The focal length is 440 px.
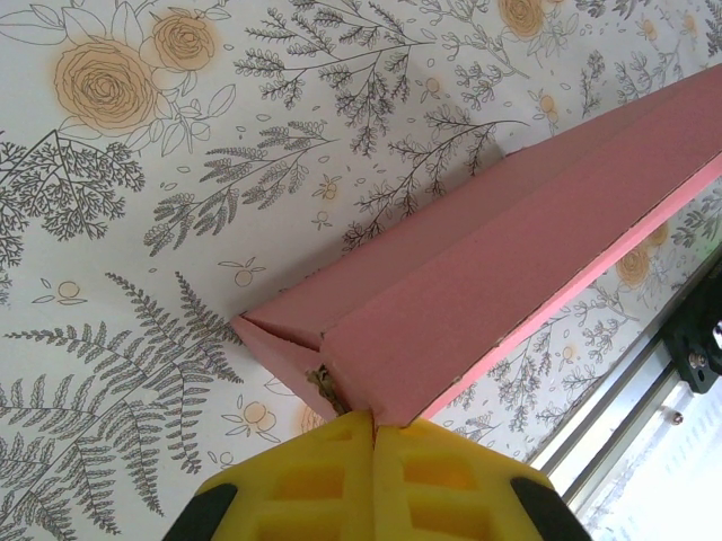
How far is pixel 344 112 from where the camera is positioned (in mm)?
240

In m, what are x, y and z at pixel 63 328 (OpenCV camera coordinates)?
(-0.128, 0.024, 0.185)

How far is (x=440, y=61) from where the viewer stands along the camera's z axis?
10.51 inches

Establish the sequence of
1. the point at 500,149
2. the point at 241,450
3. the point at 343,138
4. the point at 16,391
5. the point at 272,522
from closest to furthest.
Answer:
the point at 272,522 < the point at 16,391 < the point at 241,450 < the point at 343,138 < the point at 500,149

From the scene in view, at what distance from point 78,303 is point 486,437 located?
0.780 feet

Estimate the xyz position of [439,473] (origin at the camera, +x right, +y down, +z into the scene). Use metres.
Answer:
(0.012, 0.034, 0.073)

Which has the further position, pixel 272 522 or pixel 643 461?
pixel 643 461

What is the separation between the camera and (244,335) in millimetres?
193

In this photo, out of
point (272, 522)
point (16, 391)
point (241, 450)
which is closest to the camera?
point (272, 522)

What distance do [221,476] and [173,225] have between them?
161mm

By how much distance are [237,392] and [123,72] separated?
0.157m

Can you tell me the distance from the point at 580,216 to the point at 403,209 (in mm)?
141

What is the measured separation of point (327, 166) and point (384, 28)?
3.56 inches

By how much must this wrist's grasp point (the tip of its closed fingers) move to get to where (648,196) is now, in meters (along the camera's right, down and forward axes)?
(0.079, -0.056, 0.030)

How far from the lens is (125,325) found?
0.195 m

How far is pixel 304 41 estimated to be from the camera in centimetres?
23.1

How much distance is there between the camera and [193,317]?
8.12 inches

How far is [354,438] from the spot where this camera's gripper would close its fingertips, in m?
0.016

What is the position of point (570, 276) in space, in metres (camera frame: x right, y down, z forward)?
(0.049, 0.001, 0.104)

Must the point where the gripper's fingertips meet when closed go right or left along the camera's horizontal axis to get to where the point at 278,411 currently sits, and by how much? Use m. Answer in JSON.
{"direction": "left", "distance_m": 0.046}

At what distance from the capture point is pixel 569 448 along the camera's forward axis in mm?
307

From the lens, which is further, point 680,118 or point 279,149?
point 279,149

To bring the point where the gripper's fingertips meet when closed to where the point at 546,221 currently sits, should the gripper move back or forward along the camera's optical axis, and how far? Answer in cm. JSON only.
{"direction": "forward", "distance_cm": 2.6}

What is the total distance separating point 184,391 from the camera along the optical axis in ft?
0.669

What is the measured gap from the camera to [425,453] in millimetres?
72

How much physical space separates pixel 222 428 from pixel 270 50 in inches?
7.51

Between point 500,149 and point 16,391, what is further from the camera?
point 500,149
